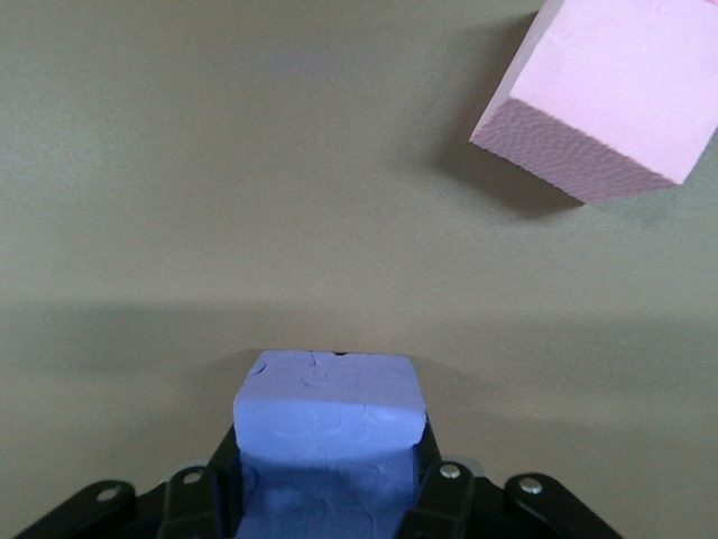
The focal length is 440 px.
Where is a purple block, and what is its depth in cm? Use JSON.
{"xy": [330, 426], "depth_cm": 12.9}
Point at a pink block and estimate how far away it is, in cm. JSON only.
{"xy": [604, 103], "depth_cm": 12.7}
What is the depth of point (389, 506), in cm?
13.2
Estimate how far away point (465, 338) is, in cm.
19.3
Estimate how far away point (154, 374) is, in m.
0.20
